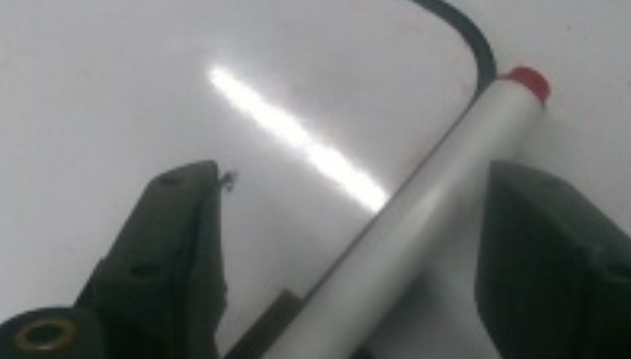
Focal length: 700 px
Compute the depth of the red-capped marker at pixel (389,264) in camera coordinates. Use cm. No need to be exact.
Around 11 centimetres.

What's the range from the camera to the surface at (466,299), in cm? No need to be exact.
That's 12 centimetres.

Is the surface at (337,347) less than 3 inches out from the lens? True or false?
false

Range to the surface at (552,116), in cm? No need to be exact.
It's roughly 13 centimetres from the lens.

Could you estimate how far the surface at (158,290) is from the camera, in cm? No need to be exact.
Depth: 7 centimetres.

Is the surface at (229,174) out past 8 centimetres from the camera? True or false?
true

